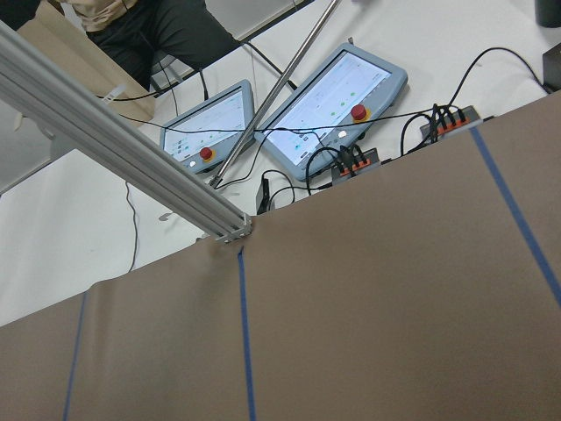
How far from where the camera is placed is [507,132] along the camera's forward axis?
539 millimetres

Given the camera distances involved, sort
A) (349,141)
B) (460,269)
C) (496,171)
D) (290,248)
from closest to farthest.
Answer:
1. (460,269)
2. (496,171)
3. (290,248)
4. (349,141)

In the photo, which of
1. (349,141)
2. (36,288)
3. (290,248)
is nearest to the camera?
(290,248)

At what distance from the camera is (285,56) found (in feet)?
3.447

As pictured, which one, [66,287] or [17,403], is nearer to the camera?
[17,403]

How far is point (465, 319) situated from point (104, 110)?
479mm

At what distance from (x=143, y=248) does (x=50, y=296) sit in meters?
0.340

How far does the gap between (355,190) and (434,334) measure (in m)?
0.238

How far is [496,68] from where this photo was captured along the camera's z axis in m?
0.714

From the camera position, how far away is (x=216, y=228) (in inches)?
25.98

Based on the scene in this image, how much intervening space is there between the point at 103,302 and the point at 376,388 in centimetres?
56.4

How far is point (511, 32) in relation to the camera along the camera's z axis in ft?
2.413

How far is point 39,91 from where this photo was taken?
421 millimetres

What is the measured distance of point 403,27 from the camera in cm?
87.8

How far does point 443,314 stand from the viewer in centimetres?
47.6

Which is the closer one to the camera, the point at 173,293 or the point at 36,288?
the point at 173,293

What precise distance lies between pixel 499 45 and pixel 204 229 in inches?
24.54

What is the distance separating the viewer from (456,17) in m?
0.817

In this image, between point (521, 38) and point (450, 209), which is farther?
point (521, 38)

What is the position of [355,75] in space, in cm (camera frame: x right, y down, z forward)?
(15.5, -27.6, 84.0)

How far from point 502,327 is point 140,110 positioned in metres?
1.134

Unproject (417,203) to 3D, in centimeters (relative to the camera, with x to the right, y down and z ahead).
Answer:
(18.8, -0.7, 55.7)

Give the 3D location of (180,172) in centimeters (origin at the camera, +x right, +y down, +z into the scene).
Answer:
(-14.0, -5.1, 56.4)
